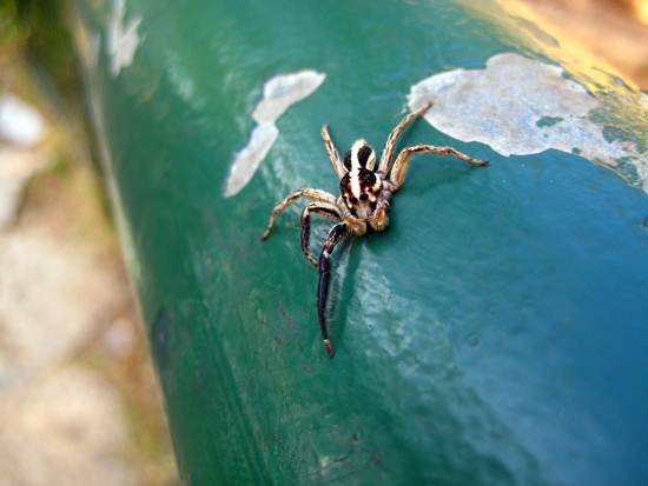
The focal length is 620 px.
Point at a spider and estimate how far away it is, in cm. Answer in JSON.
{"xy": [356, 198], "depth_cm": 5.3}
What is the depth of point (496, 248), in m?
0.046
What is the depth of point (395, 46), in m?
0.063
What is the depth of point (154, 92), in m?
0.073
